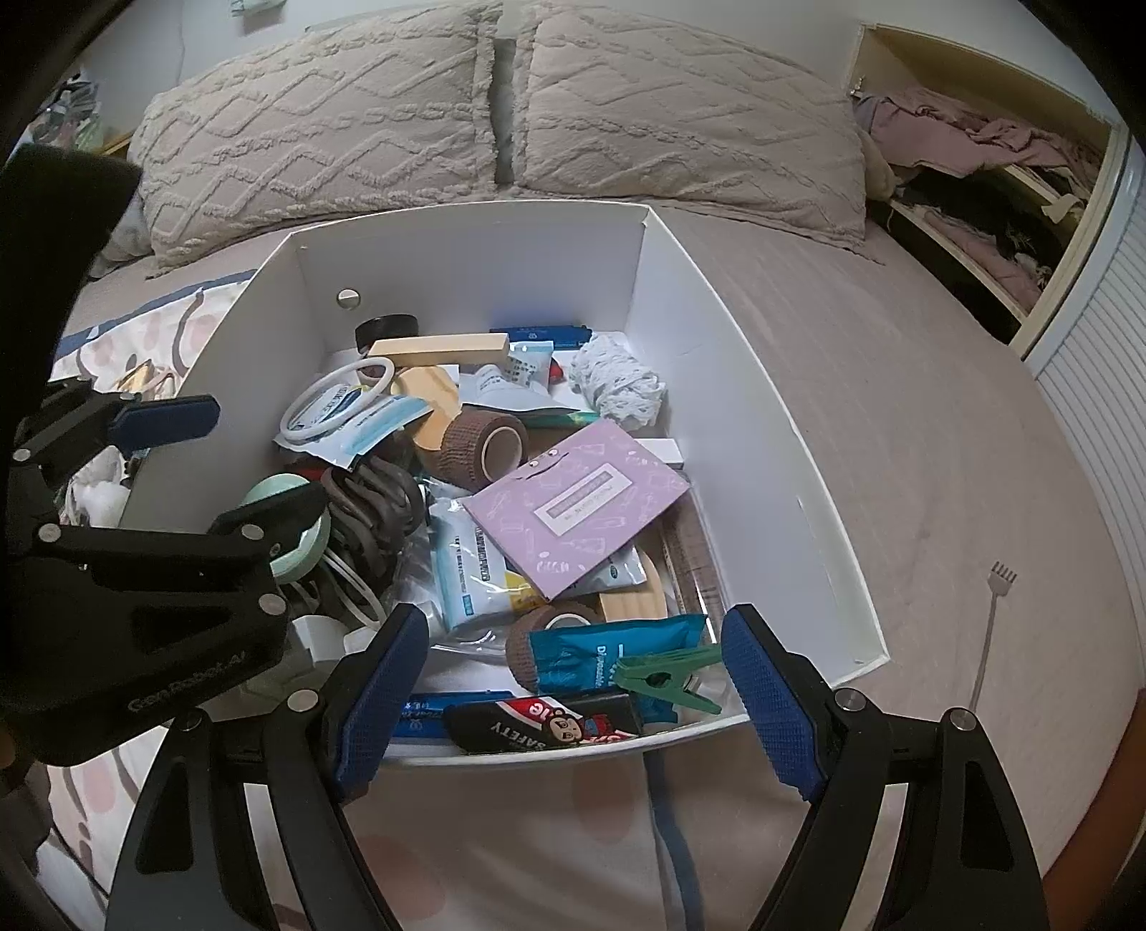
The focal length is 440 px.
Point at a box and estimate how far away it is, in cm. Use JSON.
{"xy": [499, 263], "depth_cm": 28.3}
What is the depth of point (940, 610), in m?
0.238
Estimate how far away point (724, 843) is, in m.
0.157
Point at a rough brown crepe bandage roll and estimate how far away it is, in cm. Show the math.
Pixel: (483, 444)
Endpoints: (442, 441), (524, 460)
Span in the image = √((524 - 442)² + (460 - 441)²) = 84 px
Actual span ≈ 4.3 cm
Depth = focal length × actual span / span in the image = 440 × 4.3 / 84 = 22.5 cm
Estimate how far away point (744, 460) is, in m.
0.182
